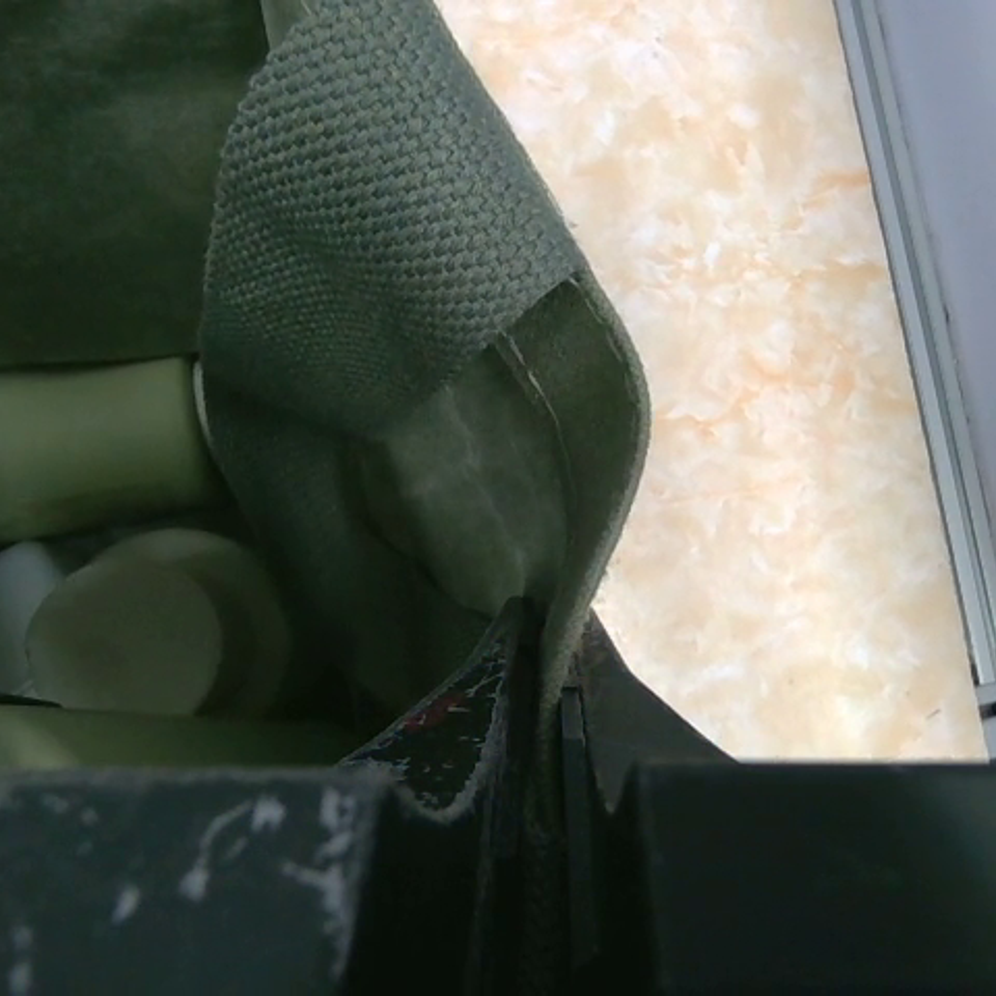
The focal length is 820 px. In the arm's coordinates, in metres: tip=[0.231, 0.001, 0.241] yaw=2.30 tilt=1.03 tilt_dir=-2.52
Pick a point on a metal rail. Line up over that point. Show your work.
Metal rail: pixel (926, 397)
Where the gripper would land: (468, 619)
Gap right in the picture ~ 0.245 m
Gap up in the picture ~ 0.121 m
Picture right, in the arm's axes = (cos(yaw), sin(yaw)) = (cos(2.30), sin(2.30)) = (-0.666, 0.746)
Picture up, in the arm's axes = (-sin(yaw), cos(yaw)) = (-0.746, -0.666)
Move = gap right * picture right + gap up * picture up = 0.245 * (-0.666, 0.746) + 0.121 * (-0.746, -0.666) = (-0.253, 0.102) m
Target = tip + move = (0.231, 0.001) + (-0.253, 0.102) = (-0.022, 0.103) m
Distance to move = sqrt((-0.253)**2 + 0.102**2) = 0.273 m
Already lined up (within 0.02 m)? 0.273 >= 0.02, so no
